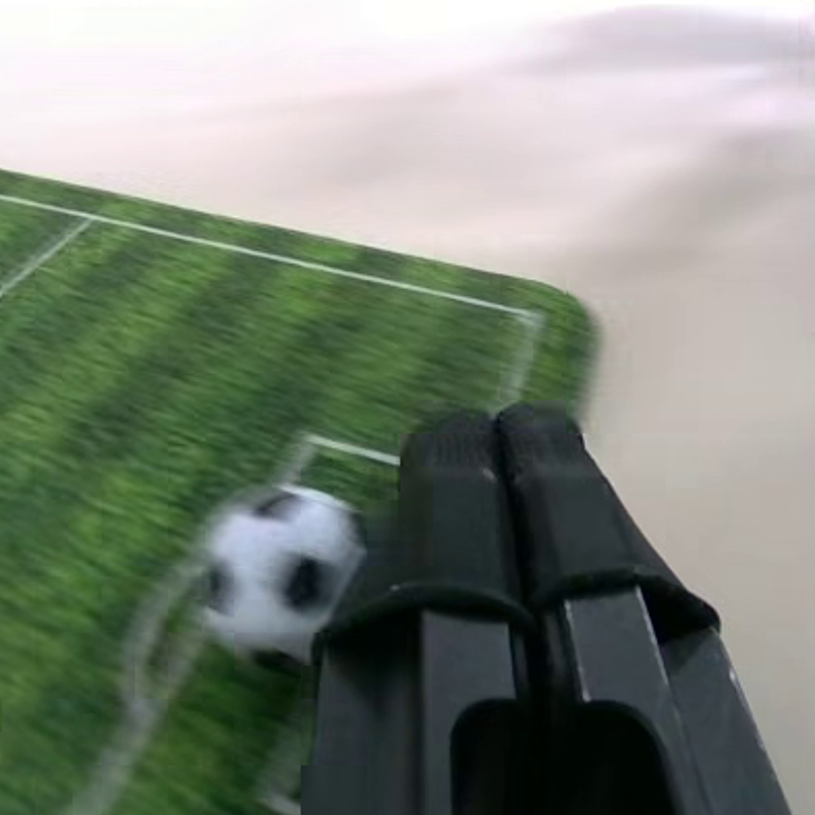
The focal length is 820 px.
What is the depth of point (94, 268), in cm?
16.0
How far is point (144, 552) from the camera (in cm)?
11.0
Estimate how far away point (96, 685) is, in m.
0.096
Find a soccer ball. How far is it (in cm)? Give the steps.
Position in the image: (280, 565)
Edge pixels: (231, 648), (311, 488)
Size in pixels = √((311 − 231)² + (648 − 488)²) = 179 px
True size ≈ 2.1 cm
Depth = focal length × true size ÷ size in pixels = 820 × 2.1 ÷ 179 = 9.6 cm
